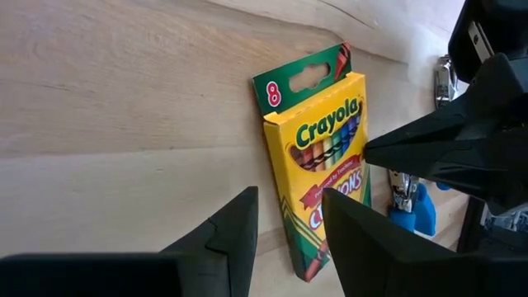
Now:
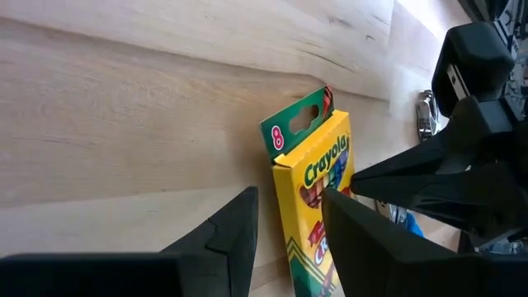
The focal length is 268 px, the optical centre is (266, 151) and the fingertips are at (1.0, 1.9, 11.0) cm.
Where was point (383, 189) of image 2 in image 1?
[398, 157]
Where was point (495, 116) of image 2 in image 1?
[525, 75]
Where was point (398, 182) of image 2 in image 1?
[415, 150]
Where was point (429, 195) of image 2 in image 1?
[449, 163]
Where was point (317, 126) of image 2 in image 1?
[325, 86]
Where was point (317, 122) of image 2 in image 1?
[326, 82]
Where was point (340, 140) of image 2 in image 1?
[349, 103]
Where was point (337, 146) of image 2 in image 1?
[345, 109]
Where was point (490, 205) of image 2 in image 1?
[516, 171]
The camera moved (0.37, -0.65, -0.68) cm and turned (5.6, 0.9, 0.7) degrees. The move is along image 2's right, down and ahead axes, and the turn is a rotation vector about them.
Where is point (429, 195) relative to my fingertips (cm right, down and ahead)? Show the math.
Match in image 1: (449, 163)
Lens distortion: small
Corrected for the turn = (449, 163) rotated by (-5.6, -0.9, -0.7) degrees = (445, 187)
Disparity in x = 445 - 429 = 16 px
Pixels from centre = 445 - 266 = 179 px
Depth = (focal length × move right - pixels from centre × move ahead) / disparity = (268 × 0.37 - 179 × (-0.68)) / 16 = (99.16 - (-121.72)) / 16 = 220.88 / 16 = 13.8 cm
Right of the camera = (x - centre x) × depth / focal length = (429 - 266) × 13.8 / 268 = 8.4 cm
Down from the camera = (y - centre y) × depth / focal length = (195 - 151) × 13.8 / 268 = 2.3 cm
Offset = (right, down, depth) - fingertips = (8.4, 2.3, 13.8) - (1.0, 1.9, 11.0) = (7.4, 0.4, 2.8) cm
Between the fingers? no
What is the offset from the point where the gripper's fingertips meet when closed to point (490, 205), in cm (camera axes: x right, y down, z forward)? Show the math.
Match in image 1: (516, 171)
Lens distortion: small
Corrected for the turn = (516, 171) rotated by (-5.6, -0.9, -0.7) degrees = (511, 194)
Disparity in x = 511 - 490 = 21 px
Pixels from centre = 511 - 266 = 245 px
Depth = (focal length × move right - pixels from centre × move ahead) / disparity = (268 × 0.37 - 245 × (-0.68)) / 21 = (99.16 - (-166.6)) / 21 = 265.76 / 21 = 12.7 cm
Right of the camera ≈ 10.8 cm
Down from the camera ≈ 2.6 cm
Offset = (right, down, depth) - fingertips = (10.8, 2.6, 12.7) - (1.0, 1.9, 11.0) = (9.8, 0.7, 1.7) cm
Between the fingers? no
